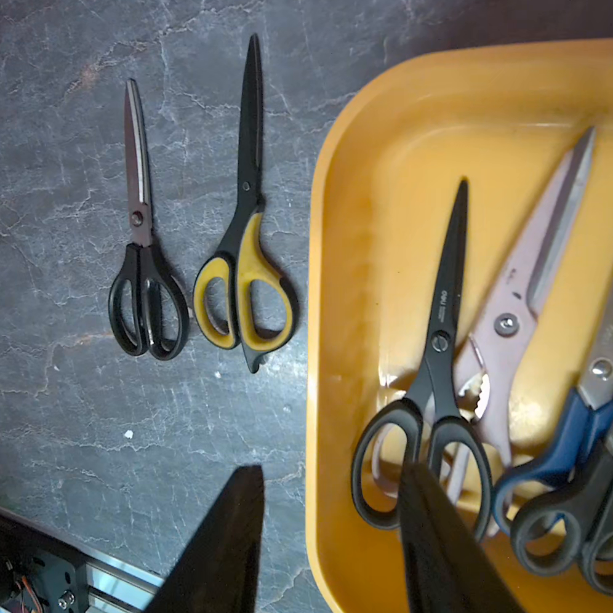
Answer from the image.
Counting the blue-handled scissors at pixel [588, 412] and the dark-blue-handled scissors at pixel [432, 389], how many lie further left in the image than the dark-blue-handled scissors at pixel [432, 389]: none or one?
Answer: None.
Which of the blue-handled scissors at pixel [588, 412] or the dark-blue-handled scissors at pixel [432, 389] would come nearer the other if slid leftward in the camera's view?
Answer: The blue-handled scissors.
